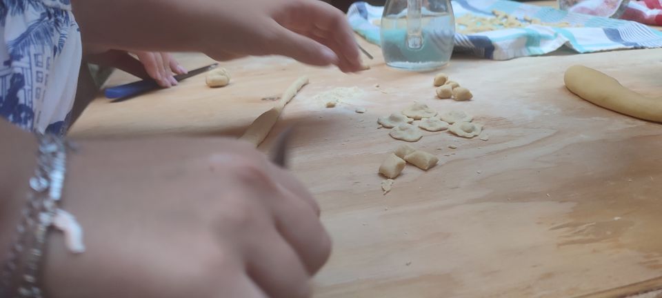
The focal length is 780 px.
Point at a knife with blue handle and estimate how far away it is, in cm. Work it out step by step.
Location: (149, 84)
Endpoints: (105, 95), (217, 65)
Apparent size = sqrt((217 - 105)^2 + (95 - 65)^2) = 116 px
Real size: about 18.9 cm
Distance from the camera = focal length * real size / apparent size = 780 * 18.9 / 116 = 127.1 cm
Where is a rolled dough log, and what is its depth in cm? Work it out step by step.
Location: (272, 114)
Endpoints: (247, 141), (305, 76)
Apparent size = sqrt((305 - 247)^2 + (141 - 76)^2) = 87 px
Real size: about 12.2 cm
Distance from the camera = focal length * real size / apparent size = 780 * 12.2 / 87 = 109.4 cm
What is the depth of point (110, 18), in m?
1.093
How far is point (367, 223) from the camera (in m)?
0.866
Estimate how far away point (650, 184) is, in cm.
90.5
